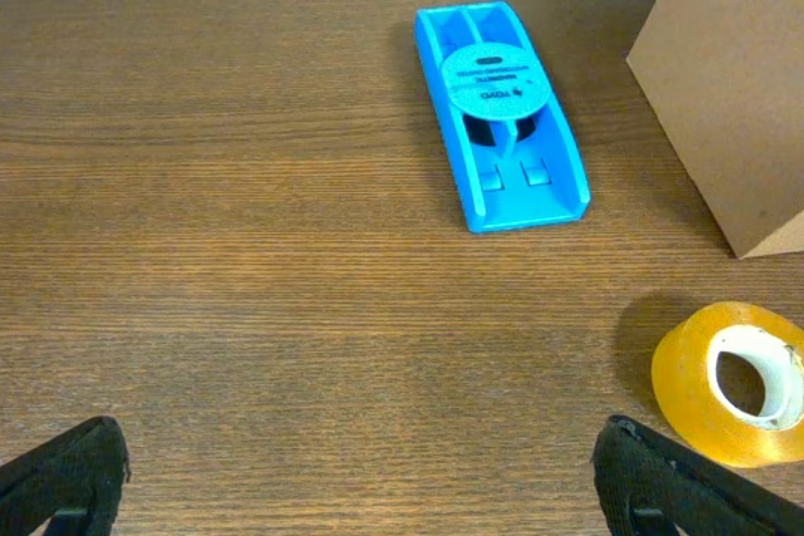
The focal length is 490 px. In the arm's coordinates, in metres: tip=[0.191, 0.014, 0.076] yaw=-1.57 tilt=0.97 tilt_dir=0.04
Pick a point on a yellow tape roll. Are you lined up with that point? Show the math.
Yellow tape roll: pixel (786, 434)
Where the gripper would land if it went straight down: (372, 485)
Offset right in the picture ~ 0.139 m
Offset up in the picture ~ 0.015 m
Picture right, in the arm's axes = (cos(yaw), sin(yaw)) = (cos(-1.57), sin(-1.57)) = (0.001, -1.000)
Picture up, in the arm's axes = (-sin(yaw), cos(yaw)) = (1.000, 0.001)
Move = offset right * picture right + offset up * picture up = 0.139 * (0.001, -1.000) + 0.015 * (1.000, 0.001) = (0.015, -0.139) m
New position = tip + move = (0.191, 0.014) + (0.015, -0.139) = (0.206, -0.125) m
Distance to move = sqrt(0.015**2 + (-0.139)**2) = 0.140 m
Lined up (within 0.02 m)? 0.140 >= 0.02, so no
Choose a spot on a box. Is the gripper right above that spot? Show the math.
Box: pixel (733, 60)
Where the gripper would land if it went straight down: (372, 485)
Offset right in the picture ~ 0.149 m
Offset up in the picture ~ 0.156 m
Picture right, in the arm's axes = (cos(yaw), sin(yaw)) = (cos(-1.57), sin(-1.57)) = (0.001, -1.000)
Picture up, in the arm's axes = (-sin(yaw), cos(yaw)) = (1.000, 0.001)
Move = offset right * picture right + offset up * picture up = 0.149 * (0.001, -1.000) + 0.156 * (1.000, 0.001) = (0.156, -0.149) m
New position = tip + move = (0.191, 0.014) + (0.156, -0.149) = (0.347, -0.135) m
Distance to move = sqrt(0.156**2 + (-0.149)**2) = 0.216 m
Lined up (within 0.02 m)? 0.216 >= 0.02, so no
